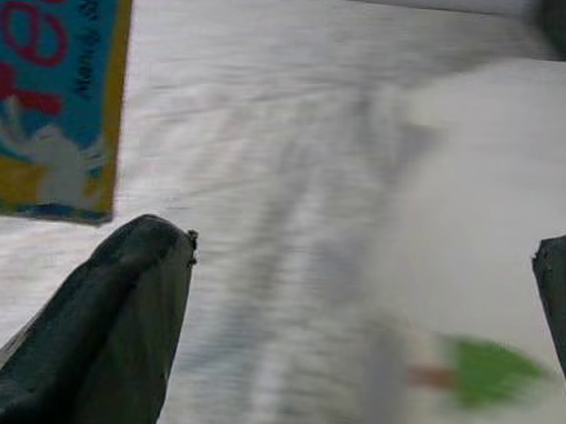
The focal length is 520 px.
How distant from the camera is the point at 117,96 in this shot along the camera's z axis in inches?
9.30

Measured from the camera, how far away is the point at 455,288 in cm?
26.0

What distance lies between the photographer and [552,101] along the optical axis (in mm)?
366

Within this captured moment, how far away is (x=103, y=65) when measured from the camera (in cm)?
22.8

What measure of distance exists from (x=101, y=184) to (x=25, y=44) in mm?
60

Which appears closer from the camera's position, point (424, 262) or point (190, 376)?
point (424, 262)

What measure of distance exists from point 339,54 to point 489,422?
32.00 inches

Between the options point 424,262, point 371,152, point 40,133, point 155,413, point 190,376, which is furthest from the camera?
point 371,152

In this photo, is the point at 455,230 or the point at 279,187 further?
the point at 279,187

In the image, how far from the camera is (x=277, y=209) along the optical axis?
0.534 m

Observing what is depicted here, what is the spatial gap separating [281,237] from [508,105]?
0.230 metres

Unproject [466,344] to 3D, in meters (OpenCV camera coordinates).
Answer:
(0.084, 0.061, 0.232)

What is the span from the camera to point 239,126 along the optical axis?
26.97 inches

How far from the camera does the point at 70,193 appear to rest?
0.221 m

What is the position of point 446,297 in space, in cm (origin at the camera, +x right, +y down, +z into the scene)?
(8.4, 4.3, 26.0)

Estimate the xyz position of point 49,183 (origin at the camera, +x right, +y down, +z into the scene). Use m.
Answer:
(-0.091, -0.011, 0.214)

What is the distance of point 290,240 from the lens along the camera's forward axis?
0.493 m

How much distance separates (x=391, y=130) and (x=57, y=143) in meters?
0.545

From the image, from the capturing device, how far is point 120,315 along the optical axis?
0.226 ft

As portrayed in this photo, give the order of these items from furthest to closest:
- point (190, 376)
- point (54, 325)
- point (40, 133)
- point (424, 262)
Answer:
1. point (190, 376)
2. point (424, 262)
3. point (40, 133)
4. point (54, 325)

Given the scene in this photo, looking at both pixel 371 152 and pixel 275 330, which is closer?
pixel 275 330

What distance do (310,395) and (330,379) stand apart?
2.0 cm

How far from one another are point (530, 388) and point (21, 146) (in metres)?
0.218
